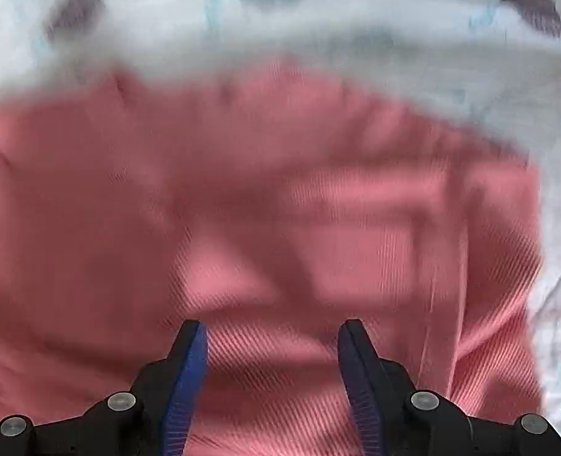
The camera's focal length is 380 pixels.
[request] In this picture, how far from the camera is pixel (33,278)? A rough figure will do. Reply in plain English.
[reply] 0.16 meters from the camera.
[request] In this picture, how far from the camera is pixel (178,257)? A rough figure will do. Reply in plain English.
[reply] 0.16 meters from the camera.
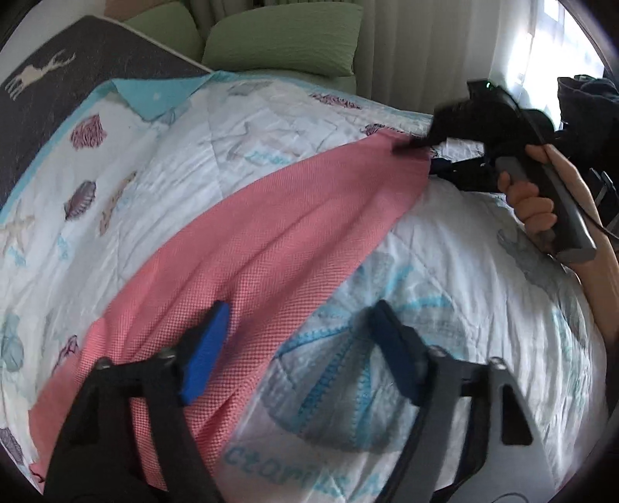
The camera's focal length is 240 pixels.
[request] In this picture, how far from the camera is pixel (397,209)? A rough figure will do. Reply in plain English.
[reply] 0.16 meters from the camera.
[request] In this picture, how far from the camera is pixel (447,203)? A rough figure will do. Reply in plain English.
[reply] 0.16 meters from the camera.
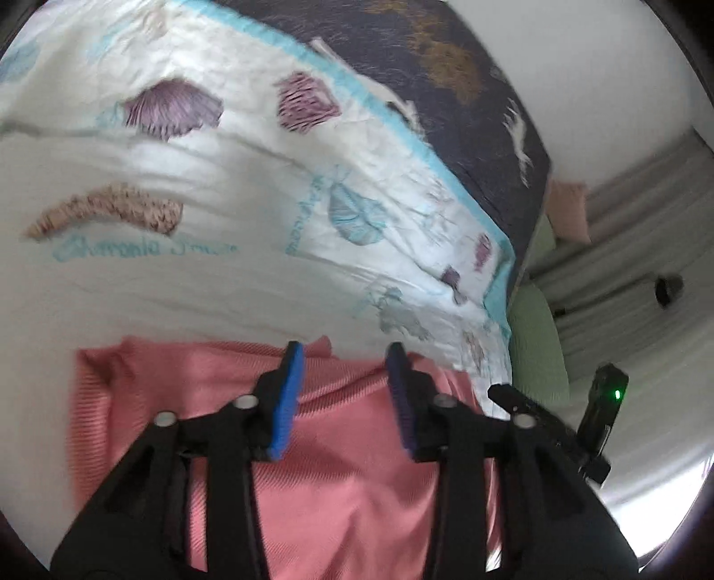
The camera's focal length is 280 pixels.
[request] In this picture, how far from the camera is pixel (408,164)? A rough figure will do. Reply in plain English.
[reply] 0.44 meters from the camera.
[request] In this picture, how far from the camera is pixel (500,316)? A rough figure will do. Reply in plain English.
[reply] 0.75 meters from the camera.
